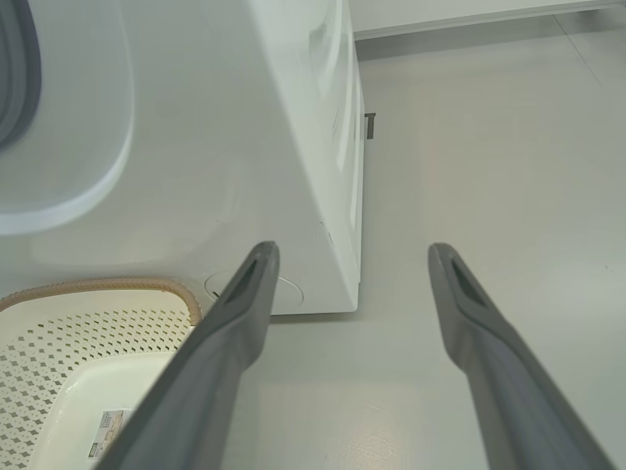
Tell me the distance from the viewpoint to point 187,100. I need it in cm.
22.6 centimeters
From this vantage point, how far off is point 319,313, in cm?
47.2 centimeters
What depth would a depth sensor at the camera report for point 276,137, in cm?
24.3 centimeters
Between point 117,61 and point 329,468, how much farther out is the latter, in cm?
15.0 centimeters
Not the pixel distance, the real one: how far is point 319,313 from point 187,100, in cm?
31.2 centimeters
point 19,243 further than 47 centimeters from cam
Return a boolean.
false
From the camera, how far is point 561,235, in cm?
46.1 centimeters
